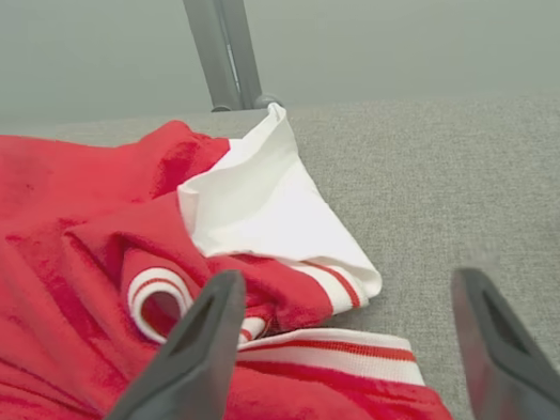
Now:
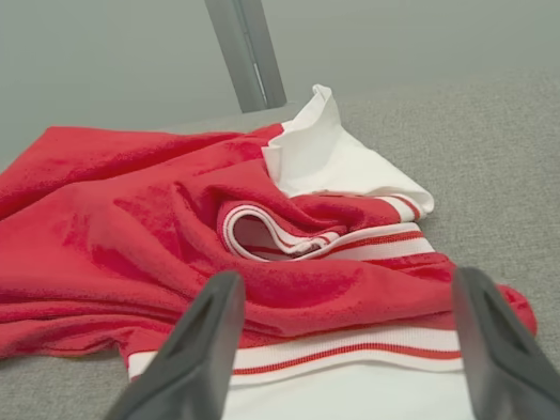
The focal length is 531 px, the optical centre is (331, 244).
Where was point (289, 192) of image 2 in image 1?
[206, 249]
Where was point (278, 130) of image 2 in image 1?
[214, 158]
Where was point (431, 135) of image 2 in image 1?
[396, 176]
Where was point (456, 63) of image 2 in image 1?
[447, 69]
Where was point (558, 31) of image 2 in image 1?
[559, 45]
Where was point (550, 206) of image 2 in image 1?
[525, 299]
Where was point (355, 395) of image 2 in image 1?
out of view
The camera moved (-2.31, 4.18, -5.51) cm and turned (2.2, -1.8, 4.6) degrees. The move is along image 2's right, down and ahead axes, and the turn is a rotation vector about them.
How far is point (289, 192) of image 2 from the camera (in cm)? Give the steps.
Same point in image 1: (206, 249)
Lens distortion: small
Corrected for the turn = (206, 249) rotated by (-2.2, 1.8, -4.6) degrees = (225, 279)
Parallax in y = 279 - 192 = 87 px
Pixels from centre = 279 - 244 = 35 px
Depth = (focal length × move down - pixels from centre × move ahead) / parallax = (531 × 4.18 - 35 × (-5.51)) / 87 = (2219.58 - (-192.85)) / 87 = 2412.43 / 87 = 27.7 cm
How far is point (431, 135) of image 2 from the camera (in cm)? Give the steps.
Same point in image 1: (396, 176)
Lens distortion: small
Corrected for the turn = (396, 176) rotated by (-2.2, 1.8, -4.6) degrees = (408, 191)
Parallax in y = 191 - 135 = 56 px
Pixels from centre = 191 - 244 = -53 px
Depth = (focal length × move down - pixels from centre × move ahead) / parallax = (531 × 4.18 - (-53) × (-5.51)) / 56 = (2219.58 - 292.03) / 56 = 1927.55 / 56 = 34.4 cm
